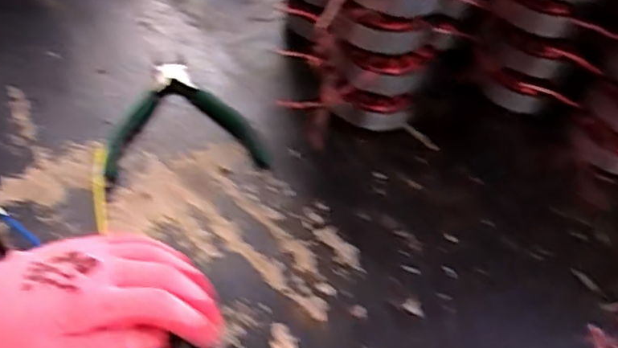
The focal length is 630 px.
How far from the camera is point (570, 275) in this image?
0.490 metres

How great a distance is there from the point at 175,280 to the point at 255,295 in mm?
92

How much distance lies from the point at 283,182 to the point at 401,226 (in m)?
0.102

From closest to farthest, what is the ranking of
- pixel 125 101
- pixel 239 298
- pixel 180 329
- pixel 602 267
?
1. pixel 180 329
2. pixel 239 298
3. pixel 602 267
4. pixel 125 101

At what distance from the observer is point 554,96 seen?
58.3cm

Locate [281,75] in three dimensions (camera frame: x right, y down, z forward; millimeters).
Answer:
(-27, -95, 610)

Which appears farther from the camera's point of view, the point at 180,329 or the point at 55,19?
the point at 55,19

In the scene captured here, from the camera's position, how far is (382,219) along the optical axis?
501 mm

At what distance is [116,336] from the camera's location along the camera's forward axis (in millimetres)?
344

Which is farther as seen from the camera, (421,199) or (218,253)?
(421,199)

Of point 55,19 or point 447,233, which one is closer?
point 447,233

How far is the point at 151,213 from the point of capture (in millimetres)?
480

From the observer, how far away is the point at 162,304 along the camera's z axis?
35.2 cm

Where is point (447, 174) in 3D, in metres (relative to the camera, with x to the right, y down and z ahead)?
(0.118, 0.001, 0.539)

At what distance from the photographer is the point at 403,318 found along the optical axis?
1.480 ft

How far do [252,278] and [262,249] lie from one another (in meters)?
0.027

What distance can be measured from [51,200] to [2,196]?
0.038 m

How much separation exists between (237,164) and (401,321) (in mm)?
186

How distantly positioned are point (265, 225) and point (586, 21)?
31.1 cm

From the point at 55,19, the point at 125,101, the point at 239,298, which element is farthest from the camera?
the point at 55,19

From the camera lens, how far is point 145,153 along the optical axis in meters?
0.523

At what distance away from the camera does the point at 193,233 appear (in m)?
0.474

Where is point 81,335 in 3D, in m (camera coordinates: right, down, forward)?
(-0.124, 0.088, 0.338)
